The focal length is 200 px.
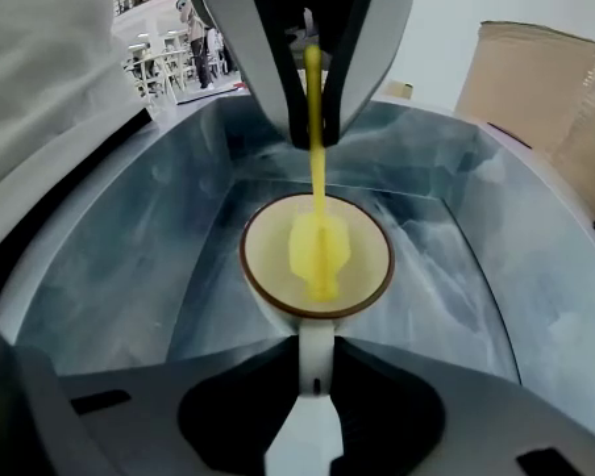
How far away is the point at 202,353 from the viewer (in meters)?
0.143

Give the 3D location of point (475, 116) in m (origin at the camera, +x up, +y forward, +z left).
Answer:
(0.272, 0.292, -0.378)

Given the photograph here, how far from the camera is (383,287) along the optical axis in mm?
97

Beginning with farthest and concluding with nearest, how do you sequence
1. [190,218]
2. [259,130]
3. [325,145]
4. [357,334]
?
[259,130] > [190,218] > [357,334] > [325,145]

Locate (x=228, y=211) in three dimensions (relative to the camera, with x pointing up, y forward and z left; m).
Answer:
(0.035, 0.251, 0.089)

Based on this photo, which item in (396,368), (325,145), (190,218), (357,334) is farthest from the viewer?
(190,218)

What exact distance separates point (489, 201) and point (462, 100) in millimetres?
355

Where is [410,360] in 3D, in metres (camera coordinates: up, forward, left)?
(-0.048, 0.061, -0.042)

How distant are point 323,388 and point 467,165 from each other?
321 millimetres

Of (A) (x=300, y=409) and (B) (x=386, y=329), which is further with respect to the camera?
(B) (x=386, y=329)

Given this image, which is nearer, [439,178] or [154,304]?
[154,304]

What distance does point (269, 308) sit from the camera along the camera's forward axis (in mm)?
98

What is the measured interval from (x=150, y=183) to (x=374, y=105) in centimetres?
24.0

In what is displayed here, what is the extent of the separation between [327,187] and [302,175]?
0.041 m

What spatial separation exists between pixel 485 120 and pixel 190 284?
569 mm

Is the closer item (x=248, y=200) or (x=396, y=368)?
(x=396, y=368)

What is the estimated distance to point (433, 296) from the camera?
0.177 metres

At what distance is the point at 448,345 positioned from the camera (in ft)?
0.469

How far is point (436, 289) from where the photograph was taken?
0.182 metres

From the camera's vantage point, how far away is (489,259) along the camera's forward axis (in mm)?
180

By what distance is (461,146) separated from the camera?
212 millimetres

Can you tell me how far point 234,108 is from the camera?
0.215m

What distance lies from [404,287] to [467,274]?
0.324 ft
